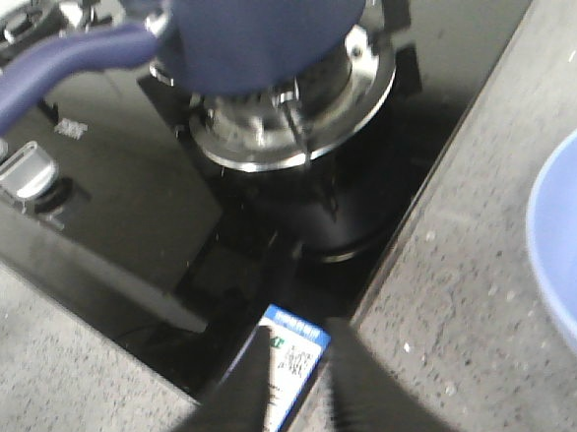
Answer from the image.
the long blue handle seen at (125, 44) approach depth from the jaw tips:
17.7cm
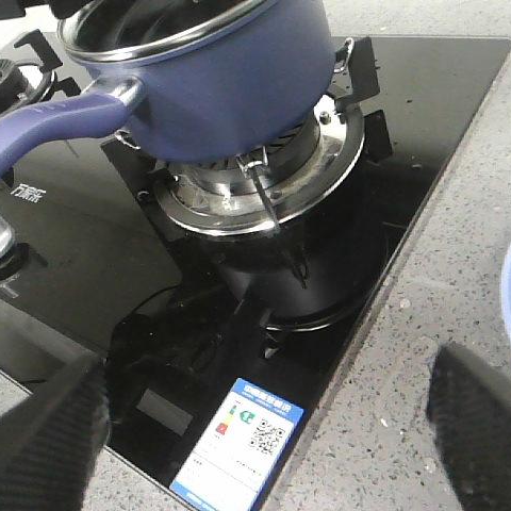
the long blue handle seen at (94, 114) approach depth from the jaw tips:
18.7cm
